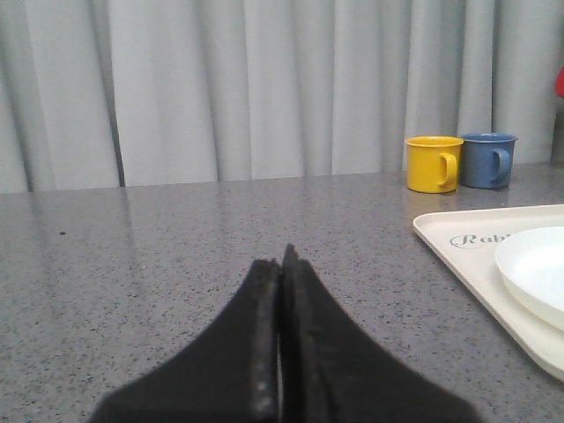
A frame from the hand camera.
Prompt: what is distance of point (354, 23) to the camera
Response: 65.9 cm

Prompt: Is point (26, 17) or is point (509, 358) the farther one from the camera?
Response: Point (26, 17)

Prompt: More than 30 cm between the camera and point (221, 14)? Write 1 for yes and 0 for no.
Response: 1

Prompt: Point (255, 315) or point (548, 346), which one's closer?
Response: Point (255, 315)

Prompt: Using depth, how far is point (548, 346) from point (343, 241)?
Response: 21.0 cm

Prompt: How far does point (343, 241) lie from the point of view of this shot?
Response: 44.4 cm

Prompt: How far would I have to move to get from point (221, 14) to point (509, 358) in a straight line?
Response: 59.0 cm

